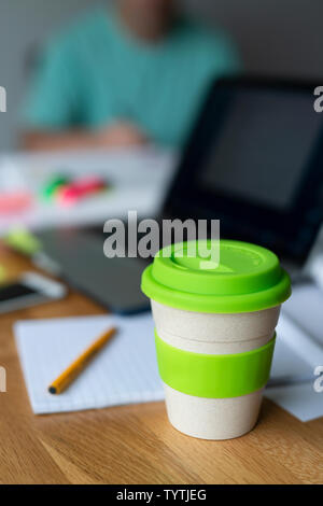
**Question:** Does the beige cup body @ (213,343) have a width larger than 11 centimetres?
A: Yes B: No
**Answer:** B

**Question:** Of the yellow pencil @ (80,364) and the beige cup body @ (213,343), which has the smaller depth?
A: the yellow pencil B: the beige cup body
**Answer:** B

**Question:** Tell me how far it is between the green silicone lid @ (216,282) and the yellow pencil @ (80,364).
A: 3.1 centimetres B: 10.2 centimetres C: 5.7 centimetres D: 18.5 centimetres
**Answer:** D

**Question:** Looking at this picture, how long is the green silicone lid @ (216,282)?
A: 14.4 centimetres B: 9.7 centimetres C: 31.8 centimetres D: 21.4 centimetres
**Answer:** B

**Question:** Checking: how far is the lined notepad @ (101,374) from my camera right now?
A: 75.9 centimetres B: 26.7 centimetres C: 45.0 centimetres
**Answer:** A

